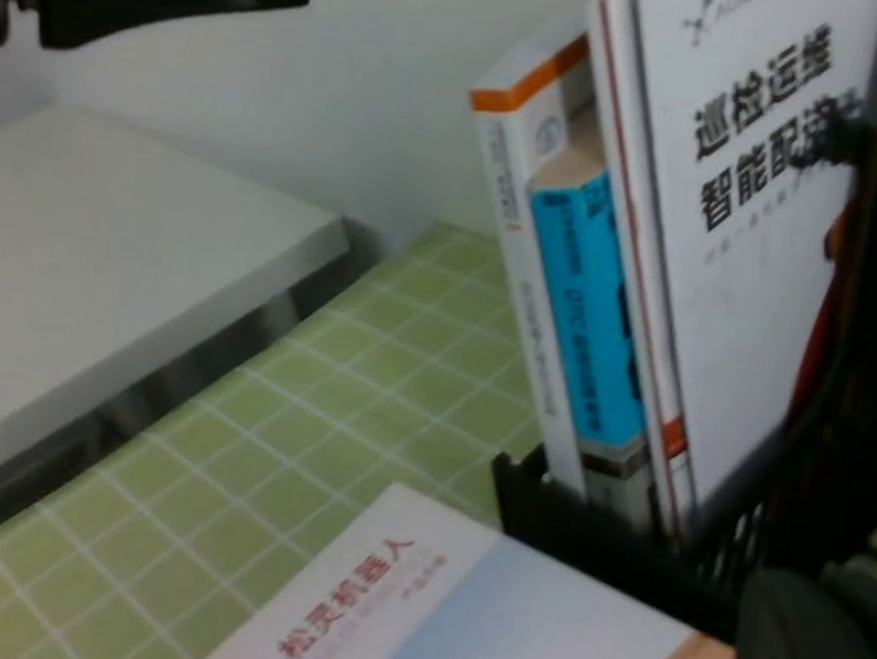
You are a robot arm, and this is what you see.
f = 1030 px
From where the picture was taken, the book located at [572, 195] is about 33.4 cm away.
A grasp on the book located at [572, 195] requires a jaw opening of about 2.7 cm.
